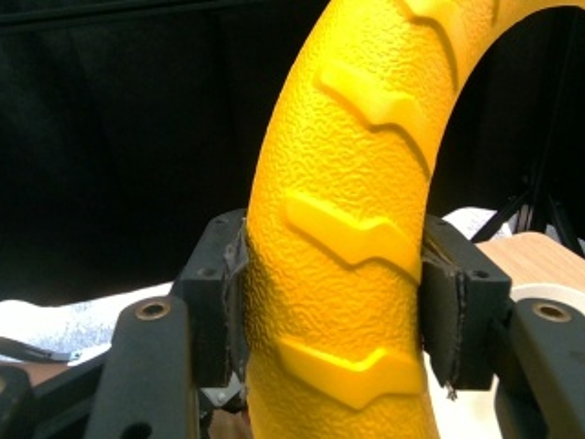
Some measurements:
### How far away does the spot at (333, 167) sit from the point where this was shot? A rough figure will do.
3 in.

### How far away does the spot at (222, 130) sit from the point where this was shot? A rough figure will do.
46 in.

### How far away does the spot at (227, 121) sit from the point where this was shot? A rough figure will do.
46 in.

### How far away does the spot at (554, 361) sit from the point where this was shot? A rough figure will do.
2 in.

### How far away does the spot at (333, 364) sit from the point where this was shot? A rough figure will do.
3 in.

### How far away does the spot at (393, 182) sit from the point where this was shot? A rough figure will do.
3 in.

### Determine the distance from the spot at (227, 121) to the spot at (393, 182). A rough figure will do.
45 in.

